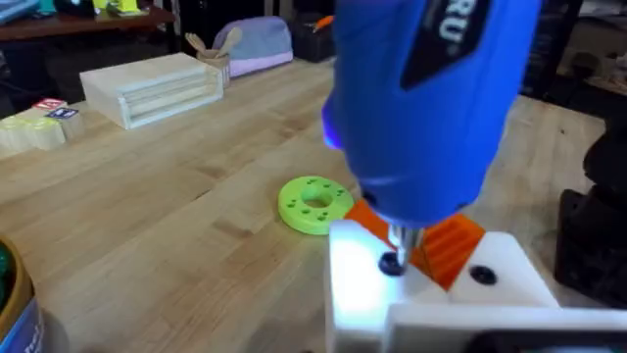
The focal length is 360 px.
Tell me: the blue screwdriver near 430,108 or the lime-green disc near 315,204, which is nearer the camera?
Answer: The blue screwdriver
